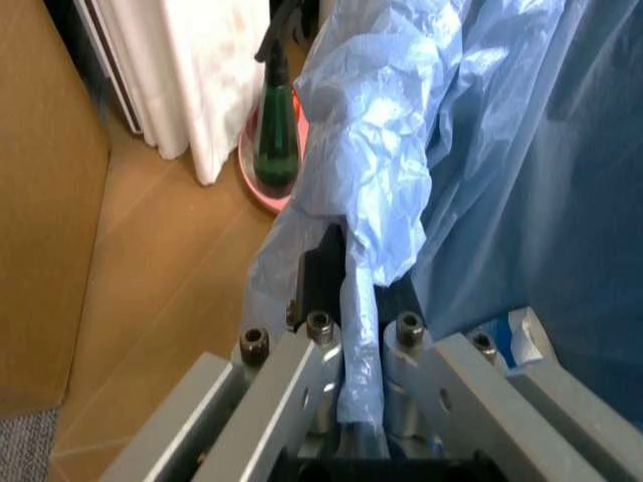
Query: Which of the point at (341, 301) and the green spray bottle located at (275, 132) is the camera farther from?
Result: The green spray bottle located at (275, 132).
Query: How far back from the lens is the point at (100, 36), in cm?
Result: Approx. 44.1 centimetres.
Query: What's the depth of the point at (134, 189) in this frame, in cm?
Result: Approx. 53.4 centimetres.
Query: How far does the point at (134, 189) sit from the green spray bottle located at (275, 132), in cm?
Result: Approx. 25.5 centimetres.
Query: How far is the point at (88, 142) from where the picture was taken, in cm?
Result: Approx. 48.0 centimetres.
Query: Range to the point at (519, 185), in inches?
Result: Approx. 7.9 inches.
